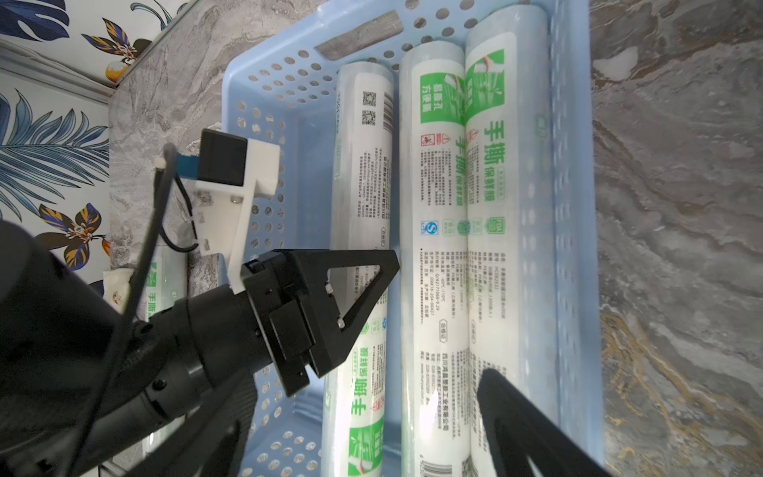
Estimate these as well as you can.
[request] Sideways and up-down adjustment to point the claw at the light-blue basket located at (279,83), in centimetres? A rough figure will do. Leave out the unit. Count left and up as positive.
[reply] [9, 9]
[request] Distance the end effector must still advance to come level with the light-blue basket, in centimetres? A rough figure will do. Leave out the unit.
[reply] 22
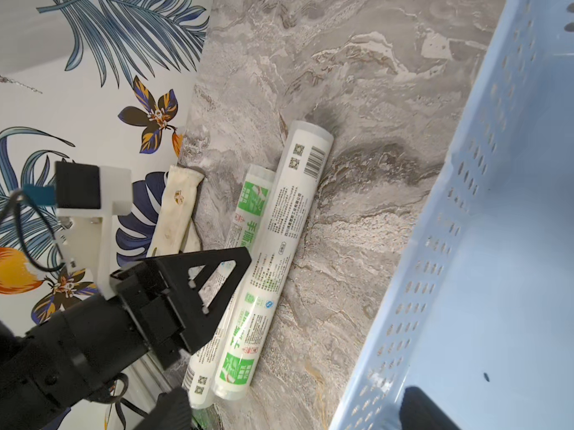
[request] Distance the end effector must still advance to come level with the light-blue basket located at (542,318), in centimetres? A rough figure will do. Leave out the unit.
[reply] 8
